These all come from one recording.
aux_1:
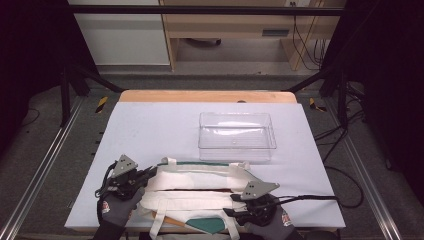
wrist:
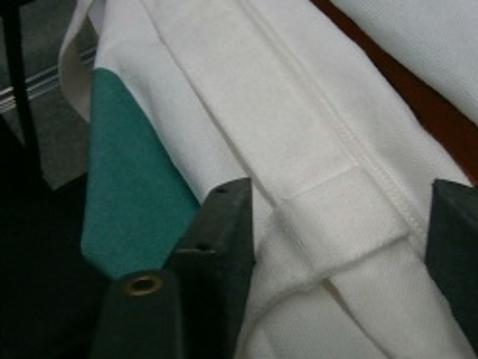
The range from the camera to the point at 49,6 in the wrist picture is 1608 mm.
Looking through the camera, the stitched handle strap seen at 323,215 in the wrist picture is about 122 mm away.
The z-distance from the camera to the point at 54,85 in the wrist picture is 1396 mm.
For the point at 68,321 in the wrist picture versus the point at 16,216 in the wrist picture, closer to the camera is the point at 68,321 in the wrist picture.
